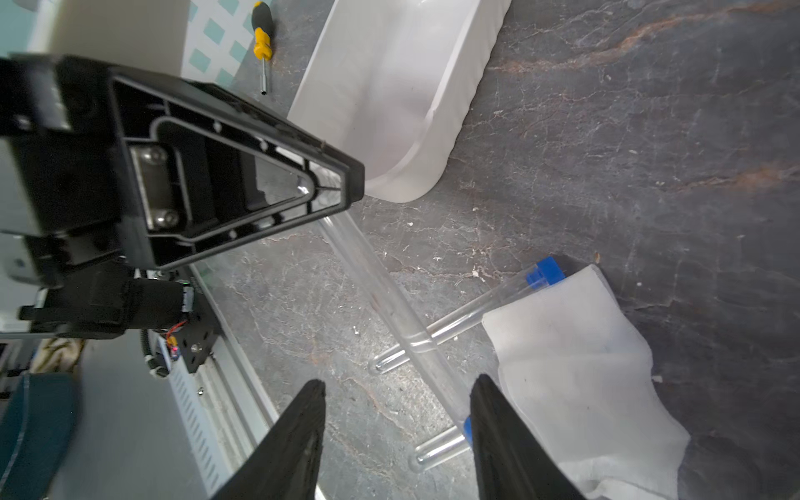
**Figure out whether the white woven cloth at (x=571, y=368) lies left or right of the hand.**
right

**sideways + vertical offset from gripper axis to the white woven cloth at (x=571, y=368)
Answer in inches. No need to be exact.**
4 to the right; 2 down

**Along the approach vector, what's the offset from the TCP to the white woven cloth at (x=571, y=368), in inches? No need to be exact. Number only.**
2

